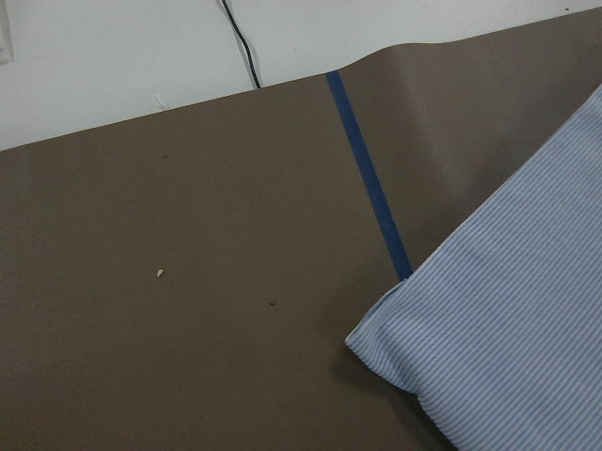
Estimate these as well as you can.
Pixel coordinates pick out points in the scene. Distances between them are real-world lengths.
direct distance the point at (224, 168)–the point at (370, 253): 118 mm.
direct distance the point at (477, 81)–the point at (312, 345): 229 mm.
direct distance the point at (483, 339)–the point at (298, 243): 125 mm.
the point at (102, 246) depth (from camera): 293 mm.
